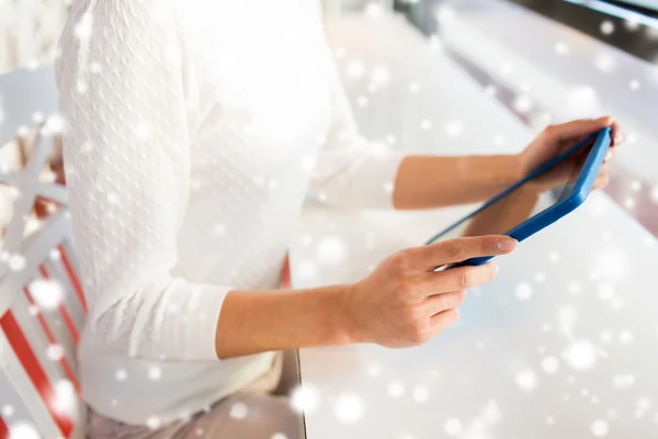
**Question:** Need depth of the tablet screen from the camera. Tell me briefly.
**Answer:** It's roughly 36.7 inches from the lens.

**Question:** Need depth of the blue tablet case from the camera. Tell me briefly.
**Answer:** It's roughly 28.1 inches from the lens.

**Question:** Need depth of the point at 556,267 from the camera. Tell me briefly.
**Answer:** It's roughly 40.9 inches from the lens.

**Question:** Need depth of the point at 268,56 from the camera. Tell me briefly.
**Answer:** It's roughly 38.7 inches from the lens.

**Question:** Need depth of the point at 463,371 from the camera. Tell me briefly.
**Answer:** It's roughly 34.0 inches from the lens.

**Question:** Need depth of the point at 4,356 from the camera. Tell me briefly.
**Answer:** It's roughly 36.8 inches from the lens.

